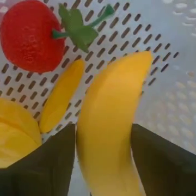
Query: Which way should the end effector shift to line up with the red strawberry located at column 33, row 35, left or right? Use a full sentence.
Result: The red strawberry located at column 33, row 35 is positioned to the gripper's left.
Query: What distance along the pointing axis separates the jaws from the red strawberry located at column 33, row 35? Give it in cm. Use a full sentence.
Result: In the pointing direction, the distance still to close between the jaws and the red strawberry located at column 33, row 35 is 0.9 cm.
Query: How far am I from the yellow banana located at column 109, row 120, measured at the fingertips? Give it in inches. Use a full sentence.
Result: The straight-line distance between the gripper tips and the yellow banana located at column 109, row 120 is 0.7 in.
